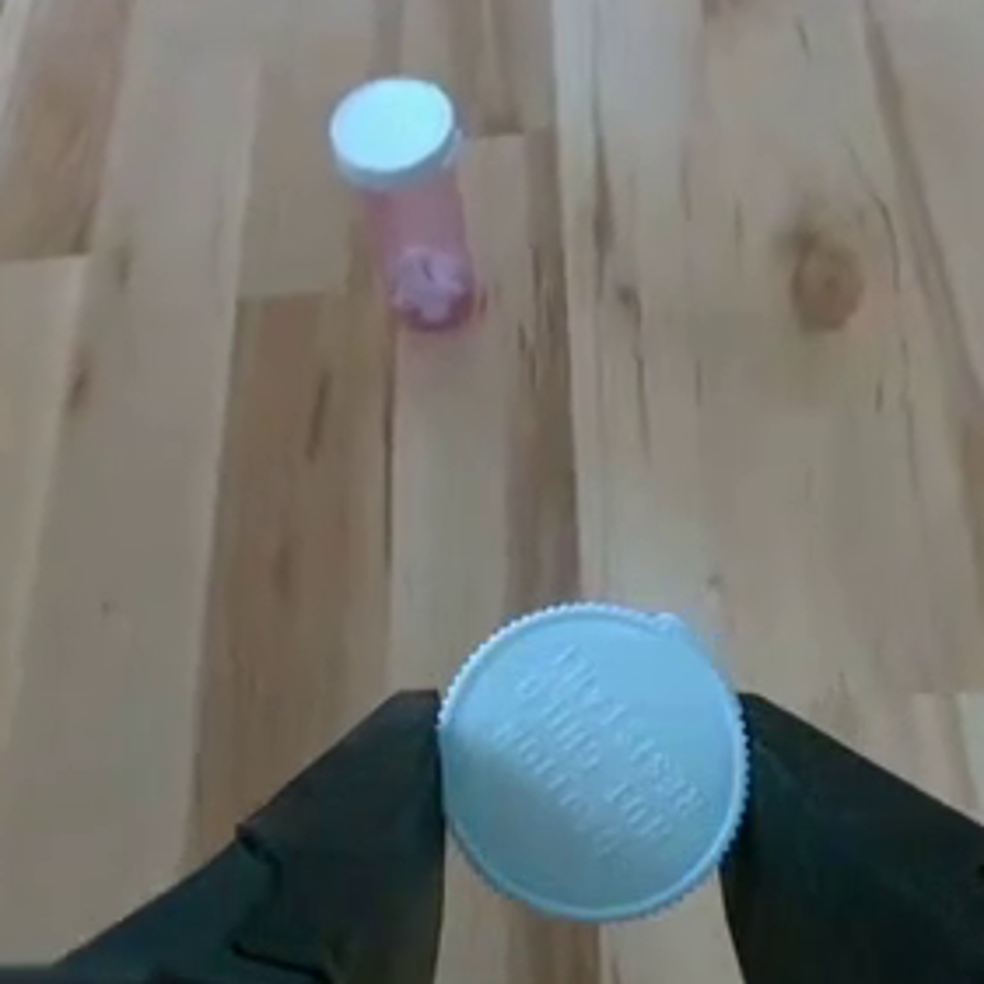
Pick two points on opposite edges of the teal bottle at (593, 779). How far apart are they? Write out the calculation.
Physical span: about 2.5 cm
Edges: (593, 604), (593, 919)
Span in pixels = 919 - 604 = 315 px
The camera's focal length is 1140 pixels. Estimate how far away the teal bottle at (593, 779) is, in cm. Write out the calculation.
Distance from the camera = focal length * physical span / span in pixels = 1140 * 2.5 / 315 = 9.0 cm
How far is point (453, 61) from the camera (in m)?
0.331
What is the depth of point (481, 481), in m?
0.273
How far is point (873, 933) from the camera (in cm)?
7.2
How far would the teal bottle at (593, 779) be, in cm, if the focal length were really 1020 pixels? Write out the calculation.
Distance from the camera = focal length * physical span / span in pixels = 1020 * 2.5 / 315 = 8.1 cm
